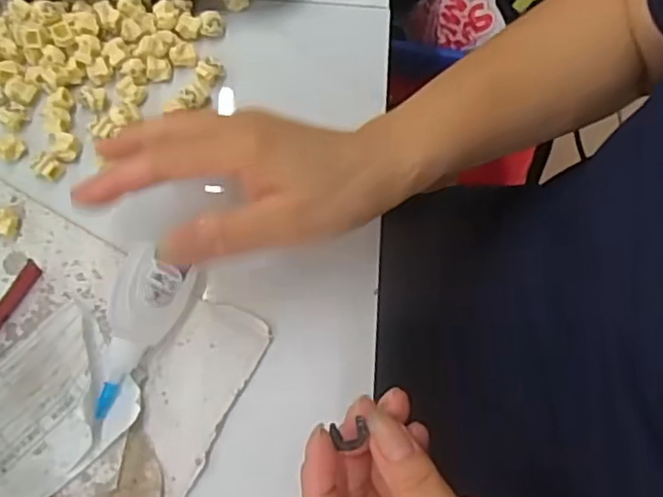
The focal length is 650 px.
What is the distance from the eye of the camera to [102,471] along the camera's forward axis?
0.303 m

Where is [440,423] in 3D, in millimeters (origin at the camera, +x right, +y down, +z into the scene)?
(83, 134, 497)

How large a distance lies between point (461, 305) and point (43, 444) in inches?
13.09

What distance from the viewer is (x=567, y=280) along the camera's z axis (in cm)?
51.0

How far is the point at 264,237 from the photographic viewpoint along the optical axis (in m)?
0.297

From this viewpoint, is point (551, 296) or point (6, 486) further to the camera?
point (551, 296)

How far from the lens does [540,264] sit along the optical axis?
1.700 feet

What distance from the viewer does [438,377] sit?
1.685ft

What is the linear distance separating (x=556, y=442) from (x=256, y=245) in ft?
0.974

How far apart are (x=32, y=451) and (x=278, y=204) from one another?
0.544 feet

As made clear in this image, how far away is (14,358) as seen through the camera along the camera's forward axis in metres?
0.323

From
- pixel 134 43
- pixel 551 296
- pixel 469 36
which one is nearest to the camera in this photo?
pixel 134 43

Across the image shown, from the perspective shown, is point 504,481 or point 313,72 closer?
point 313,72

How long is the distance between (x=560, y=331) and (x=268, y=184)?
0.304 m

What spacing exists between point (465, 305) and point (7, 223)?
341 mm

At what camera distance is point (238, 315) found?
34.2 centimetres

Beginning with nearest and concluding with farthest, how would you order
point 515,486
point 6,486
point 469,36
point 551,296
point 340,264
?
1. point 6,486
2. point 340,264
3. point 515,486
4. point 551,296
5. point 469,36

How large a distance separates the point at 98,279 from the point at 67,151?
0.080 m

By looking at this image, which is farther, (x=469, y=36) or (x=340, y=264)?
(x=469, y=36)

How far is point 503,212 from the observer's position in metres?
0.525

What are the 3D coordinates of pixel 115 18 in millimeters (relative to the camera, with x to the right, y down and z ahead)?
(-130, -138, 390)

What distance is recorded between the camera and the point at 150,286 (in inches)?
12.64

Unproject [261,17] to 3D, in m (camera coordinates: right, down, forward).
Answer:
(-0.045, -0.149, 0.420)
